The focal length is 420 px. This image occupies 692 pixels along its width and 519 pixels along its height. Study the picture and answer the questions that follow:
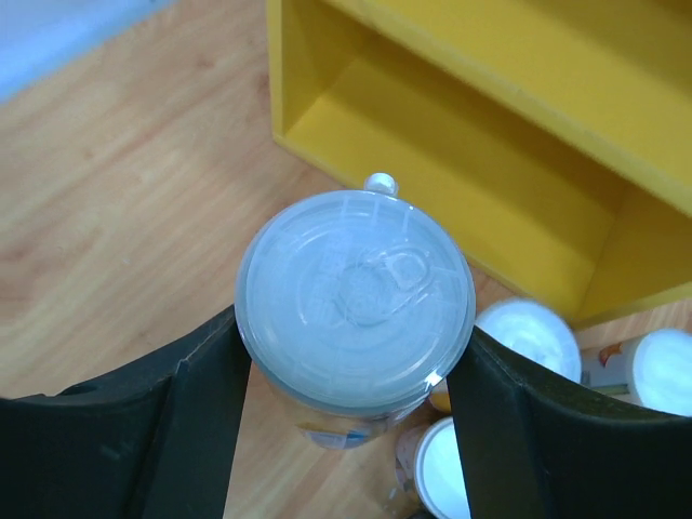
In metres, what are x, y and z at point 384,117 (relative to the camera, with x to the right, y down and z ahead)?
(0.032, -0.149, 0.430)

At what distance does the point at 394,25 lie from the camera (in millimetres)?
241

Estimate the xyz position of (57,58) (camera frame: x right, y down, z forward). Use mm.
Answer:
(-296, -205, 418)

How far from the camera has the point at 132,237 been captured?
1.193 feet

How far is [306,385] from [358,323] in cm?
2.0

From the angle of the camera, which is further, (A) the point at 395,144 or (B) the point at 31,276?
(A) the point at 395,144

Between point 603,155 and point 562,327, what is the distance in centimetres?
9.9

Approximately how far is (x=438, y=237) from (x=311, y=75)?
309 mm

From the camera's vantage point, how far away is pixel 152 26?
1.453 feet

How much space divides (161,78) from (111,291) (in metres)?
0.224

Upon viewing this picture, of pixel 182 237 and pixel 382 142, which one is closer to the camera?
pixel 182 237

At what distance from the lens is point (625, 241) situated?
1.261 feet

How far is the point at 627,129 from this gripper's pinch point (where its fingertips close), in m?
0.198

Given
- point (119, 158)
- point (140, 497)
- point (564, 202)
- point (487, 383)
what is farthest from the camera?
point (564, 202)

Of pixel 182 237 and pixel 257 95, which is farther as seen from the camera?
pixel 257 95

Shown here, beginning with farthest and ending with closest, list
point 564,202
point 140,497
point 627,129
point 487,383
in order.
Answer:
point 564,202, point 627,129, point 487,383, point 140,497

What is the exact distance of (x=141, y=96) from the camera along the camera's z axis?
1.352ft

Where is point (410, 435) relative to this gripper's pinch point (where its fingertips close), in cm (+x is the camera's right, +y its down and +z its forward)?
(4.3, 10.8, 16.0)

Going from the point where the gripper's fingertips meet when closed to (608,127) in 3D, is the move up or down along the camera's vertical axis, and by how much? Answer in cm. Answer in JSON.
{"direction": "up", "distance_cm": 9.4}

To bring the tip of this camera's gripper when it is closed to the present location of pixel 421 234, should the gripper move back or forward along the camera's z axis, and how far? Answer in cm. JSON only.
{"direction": "back", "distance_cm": 2.7}

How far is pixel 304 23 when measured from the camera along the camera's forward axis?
0.310 meters

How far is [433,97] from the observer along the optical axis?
44.8 centimetres

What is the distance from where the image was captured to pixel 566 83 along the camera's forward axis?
23.7 centimetres

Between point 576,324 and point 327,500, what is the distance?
0.264 m

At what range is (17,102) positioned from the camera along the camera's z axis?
391 mm

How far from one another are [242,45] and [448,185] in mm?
267

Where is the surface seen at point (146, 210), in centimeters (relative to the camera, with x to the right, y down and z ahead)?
(-18.4, -4.7, 37.4)
